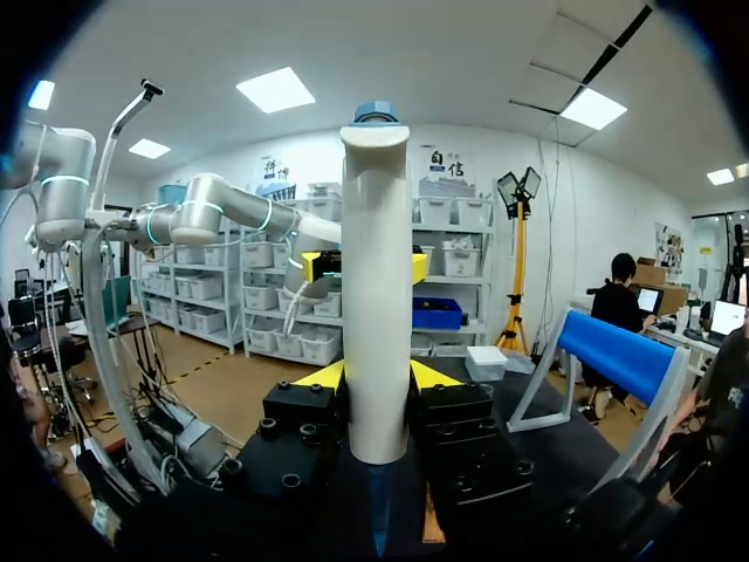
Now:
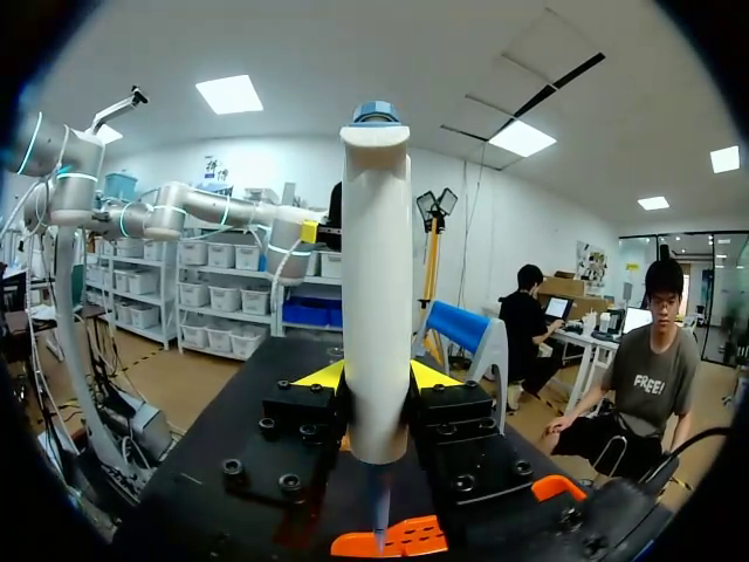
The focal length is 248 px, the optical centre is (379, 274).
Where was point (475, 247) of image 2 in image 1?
[560, 233]
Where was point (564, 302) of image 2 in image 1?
[655, 294]
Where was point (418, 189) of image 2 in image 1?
[495, 171]
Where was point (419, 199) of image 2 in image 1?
[499, 182]
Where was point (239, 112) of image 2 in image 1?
[289, 108]
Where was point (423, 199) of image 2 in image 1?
[503, 182]
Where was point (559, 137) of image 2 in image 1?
[629, 105]
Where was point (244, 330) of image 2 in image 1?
[315, 333]
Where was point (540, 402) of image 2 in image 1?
[624, 408]
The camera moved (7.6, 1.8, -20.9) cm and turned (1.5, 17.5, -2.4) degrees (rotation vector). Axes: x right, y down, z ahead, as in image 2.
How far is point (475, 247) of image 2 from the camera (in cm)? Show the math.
In image 1: (560, 233)
Lens distortion: too large to triangulate
Depth by eye ≈ 296.6 cm
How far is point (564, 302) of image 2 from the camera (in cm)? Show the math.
In image 1: (655, 294)
Lens distortion: too large to triangulate
Depth by eye ≈ 179.1 cm
